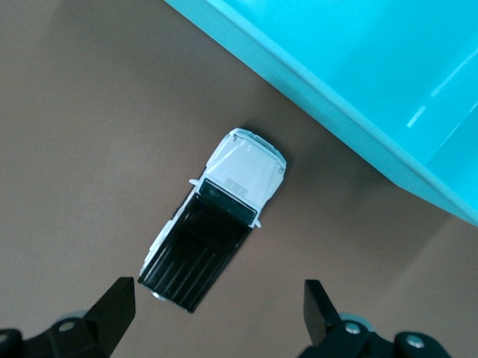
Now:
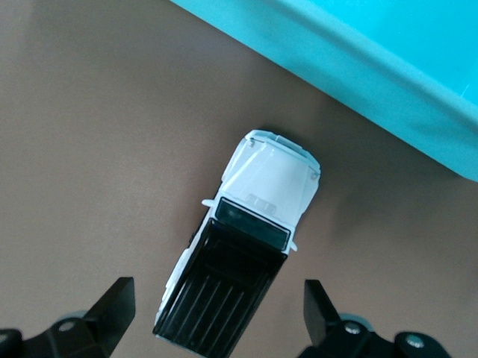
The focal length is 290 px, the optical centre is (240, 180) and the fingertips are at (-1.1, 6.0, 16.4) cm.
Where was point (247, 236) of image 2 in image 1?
[223, 210]
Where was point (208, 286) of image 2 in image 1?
[186, 247]
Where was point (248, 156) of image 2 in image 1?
[230, 148]
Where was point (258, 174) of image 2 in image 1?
[236, 163]
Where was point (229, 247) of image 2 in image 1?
[208, 217]
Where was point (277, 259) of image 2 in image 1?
[244, 230]
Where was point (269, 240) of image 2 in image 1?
[240, 216]
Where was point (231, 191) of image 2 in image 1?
[214, 174]
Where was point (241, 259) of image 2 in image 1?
[216, 228]
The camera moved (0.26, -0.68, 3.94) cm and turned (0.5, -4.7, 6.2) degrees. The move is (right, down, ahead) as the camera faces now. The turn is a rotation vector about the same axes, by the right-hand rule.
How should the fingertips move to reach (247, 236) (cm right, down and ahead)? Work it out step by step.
Match in image 1: (223, 210)
Lens distortion: small
Without the rotation = (223, 210) rotated by (-0.5, 4.7, -6.2) degrees = (250, 213)
Disparity in y = 213 - 236 = -23 px
Pixels from centre = 213 - 180 = 33 px
Depth = (focal length * move down - pixels from centre * move ahead) / disparity = (290 * (-0.68) - 33 * 3.94) / (-23) = (-197.2 - 130.02) / (-23) = -327.22 / (-23) = 14.2 cm
Right of the camera = (x - centre x) * depth / focal length = (247 - 240) * 14.2 / 290 = 0.3 cm
Down from the camera = (y - centre y) * depth / focal length = (236 - 180) * 14.2 / 290 = 2.7 cm
From the fingertips = (right, down, depth) - fingertips = (0.3, 2.7, 14.2) - (-1.1, 6.0, 16.4) = (1.4, -3.3, -2.2) cm
If I closed now, would that point be between the fingertips? no
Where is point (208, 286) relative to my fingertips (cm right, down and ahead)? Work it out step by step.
Match in image 1: (186, 247)
Lens distortion: small
Without the rotation = (186, 247) rotated by (-0.5, 4.7, -6.2) degrees = (218, 253)
Disparity in y = 253 - 286 = -33 px
Pixels from centre = 253 - 180 = 73 px
Depth = (focal length * move down - pixels from centre * move ahead) / disparity = (290 * (-0.68) - 73 * 3.94) / (-33) = (-197.2 - 287.62) / (-33) = -484.82 / (-33) = 14.7 cm
Right of the camera = (x - centre x) * depth / focal length = (208 - 240) * 14.7 / 290 = -1.6 cm
Down from the camera = (y - centre y) * depth / focal length = (286 - 180) * 14.7 / 290 = 5.4 cm
From the fingertips = (right, down, depth) - fingertips = (-1.6, 5.4, 14.7) - (-1.1, 6.0, 16.4) = (-0.5, -0.6, -1.7) cm
If I closed now, would that point be between the fingertips? yes
